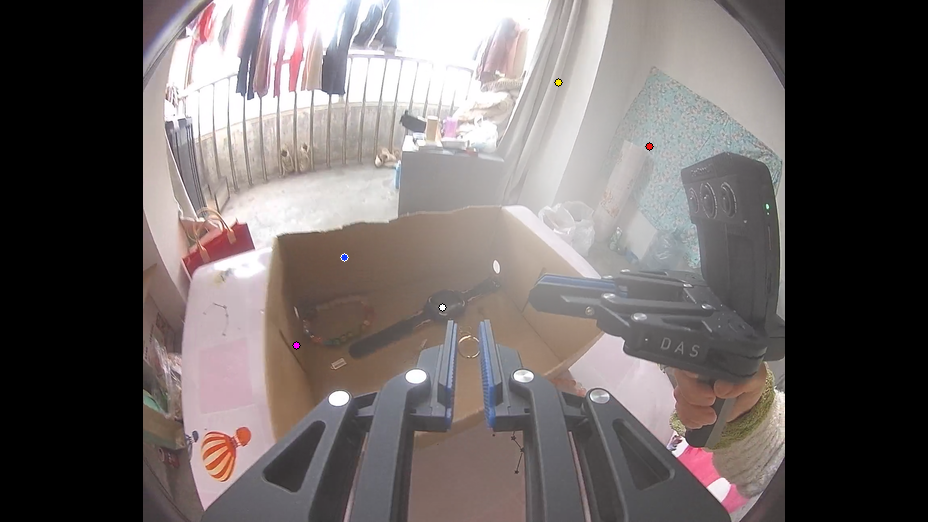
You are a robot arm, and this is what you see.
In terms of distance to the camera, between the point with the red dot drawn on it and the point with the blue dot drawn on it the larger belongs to the point with the red dot drawn on it.
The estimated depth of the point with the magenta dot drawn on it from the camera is 19.5 centimetres.
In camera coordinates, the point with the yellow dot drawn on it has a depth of 109.4 centimetres.
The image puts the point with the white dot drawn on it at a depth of 30.2 centimetres.
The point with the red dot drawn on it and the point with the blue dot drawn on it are 193.0 centimetres apart.
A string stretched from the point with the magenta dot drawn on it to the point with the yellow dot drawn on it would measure 168.2 centimetres.
